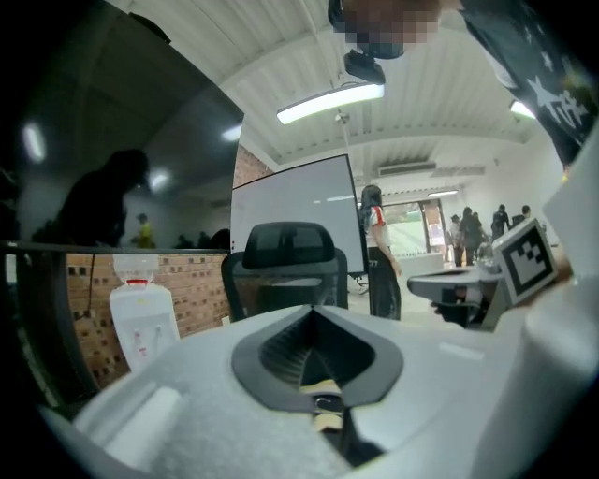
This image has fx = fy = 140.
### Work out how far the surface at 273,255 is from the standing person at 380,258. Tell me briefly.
Close to 99.3 cm.

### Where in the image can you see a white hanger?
I can't spot any white hanger.

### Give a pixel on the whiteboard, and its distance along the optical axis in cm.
294,210, 101.2 cm

